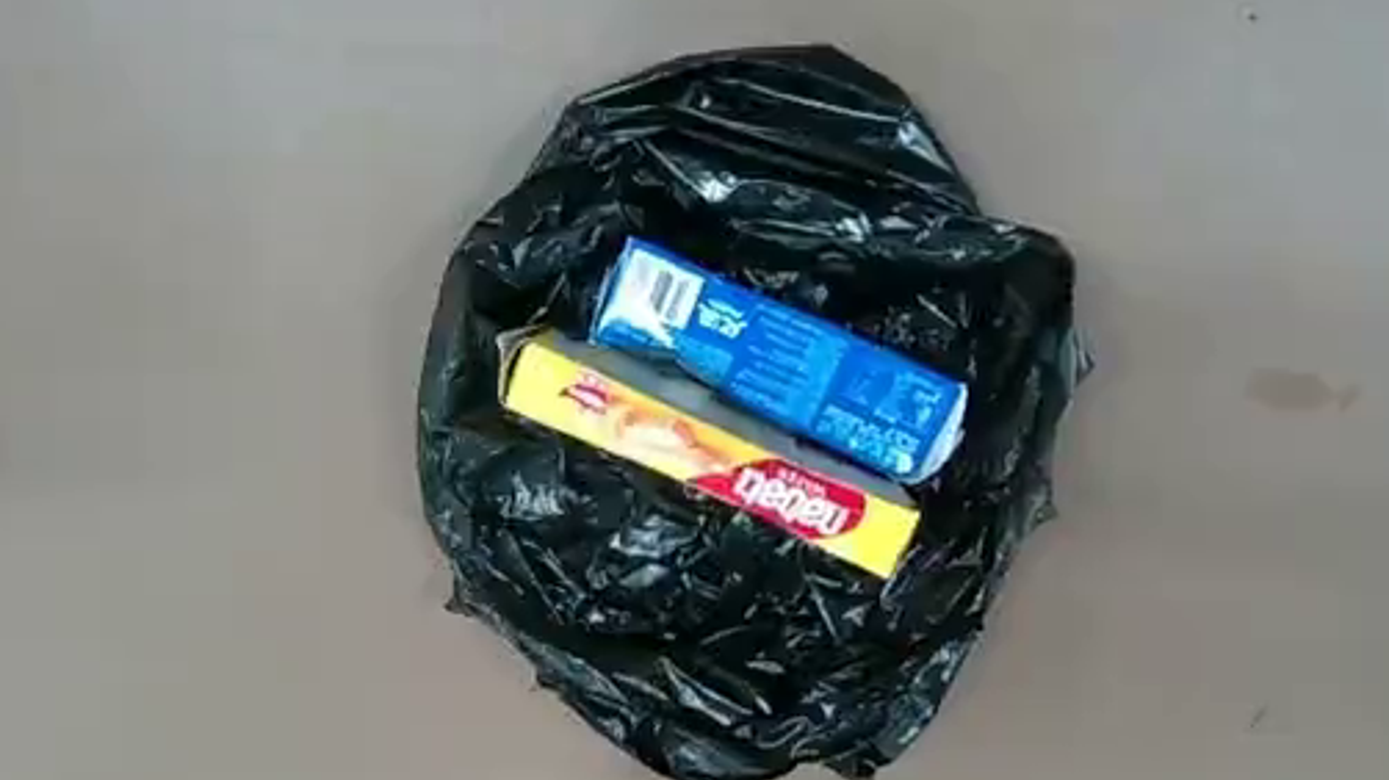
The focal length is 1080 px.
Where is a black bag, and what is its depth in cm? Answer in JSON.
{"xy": [737, 656], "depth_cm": 61.3}
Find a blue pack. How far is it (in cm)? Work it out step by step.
Position in the image: (798, 369)
Edges: (607, 285), (957, 445)
Size in pixels = sqrt((957 - 607)^2 + (445 - 285)^2) = 385 px
True size: about 18.5 cm
Depth = focal length * true size / size in pixels = 1080 * 18.5 / 385 = 51.9 cm
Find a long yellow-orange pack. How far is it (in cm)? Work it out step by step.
Position in the image: (648, 416)
Edges: (504, 352), (911, 535)
Size in pixels = sqrt((911 - 504)^2 + (535 - 352)^2) = 446 px
True size: about 20.6 cm
Depth = focal length * true size / size in pixels = 1080 * 20.6 / 446 = 49.9 cm
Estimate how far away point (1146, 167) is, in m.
0.55
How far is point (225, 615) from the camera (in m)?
0.61
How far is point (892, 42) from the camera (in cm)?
52.1
